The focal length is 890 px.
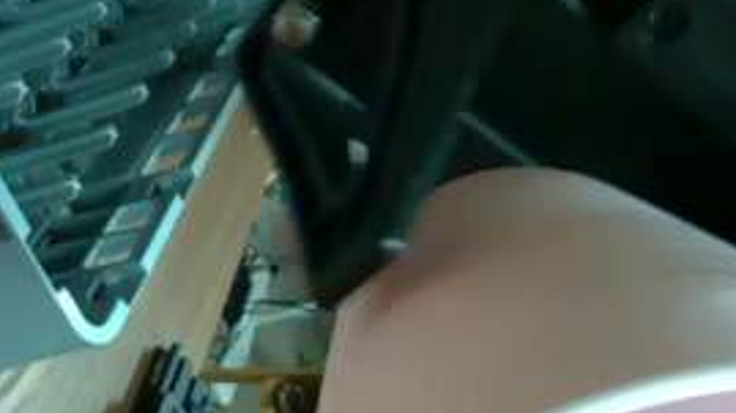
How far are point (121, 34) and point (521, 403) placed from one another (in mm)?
543

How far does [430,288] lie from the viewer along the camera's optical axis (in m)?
0.104

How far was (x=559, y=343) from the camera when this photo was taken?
0.074 m

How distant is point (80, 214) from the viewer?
0.492 meters

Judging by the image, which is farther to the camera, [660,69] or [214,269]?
[214,269]

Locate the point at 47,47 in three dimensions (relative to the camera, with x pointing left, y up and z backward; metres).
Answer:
(0.154, 0.076, -0.417)

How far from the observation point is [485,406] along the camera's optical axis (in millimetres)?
71

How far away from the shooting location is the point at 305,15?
0.489ft

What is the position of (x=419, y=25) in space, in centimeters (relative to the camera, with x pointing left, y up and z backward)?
(-0.6, 2.3, -11.6)

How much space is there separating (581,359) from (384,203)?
4.0cm

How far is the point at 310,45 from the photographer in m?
0.149

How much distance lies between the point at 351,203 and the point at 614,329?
46mm

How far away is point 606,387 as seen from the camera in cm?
6.5

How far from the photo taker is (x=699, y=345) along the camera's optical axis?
6.8cm

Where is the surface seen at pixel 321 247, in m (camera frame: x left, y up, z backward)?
(0.006, -0.005, -0.112)

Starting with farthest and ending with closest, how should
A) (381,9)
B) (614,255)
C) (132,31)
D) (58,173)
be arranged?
1. (132,31)
2. (58,173)
3. (381,9)
4. (614,255)

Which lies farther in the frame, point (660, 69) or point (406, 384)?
point (660, 69)

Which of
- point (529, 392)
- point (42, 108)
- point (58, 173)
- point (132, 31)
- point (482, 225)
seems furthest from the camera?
point (132, 31)

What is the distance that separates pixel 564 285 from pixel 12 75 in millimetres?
411

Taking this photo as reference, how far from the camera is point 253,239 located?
0.828 meters

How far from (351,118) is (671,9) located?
56 mm

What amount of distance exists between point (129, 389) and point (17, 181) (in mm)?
177

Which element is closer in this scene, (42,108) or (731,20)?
(731,20)
